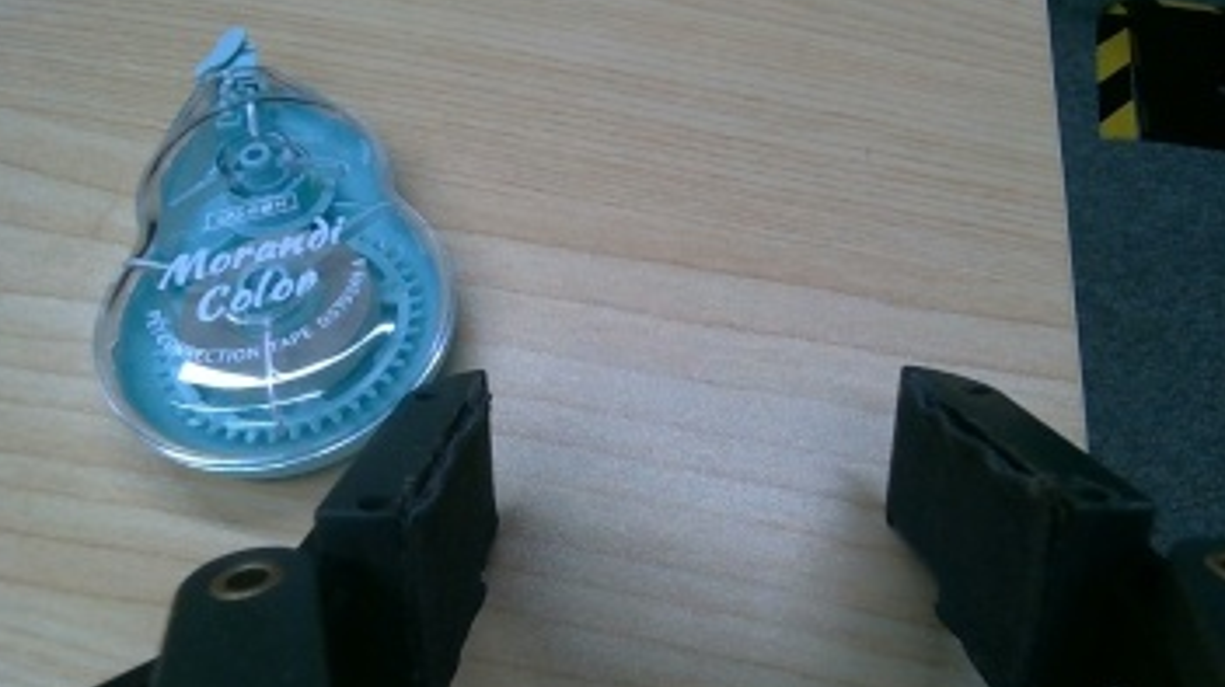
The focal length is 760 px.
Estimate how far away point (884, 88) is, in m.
0.16
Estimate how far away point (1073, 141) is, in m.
1.09
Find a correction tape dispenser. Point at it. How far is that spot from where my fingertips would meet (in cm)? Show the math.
Where the fingertips would meet: pixel (687, 413), depth ≈ 11.2 cm
Correction tape dispenser: pixel (273, 308), depth ≈ 10.8 cm
Ahead = object depth − fingertip depth = 10.8 − 11.2 = -0.4 cm
Right of the fingertips ≈ -5.9 cm
Down from the fingertips ≈ -1.5 cm
Distance = √(ahead² + right² + down²) = √((-0.4)² + (-5.9)² + (-1.5)²) = 6.1 cm
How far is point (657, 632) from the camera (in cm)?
10.1
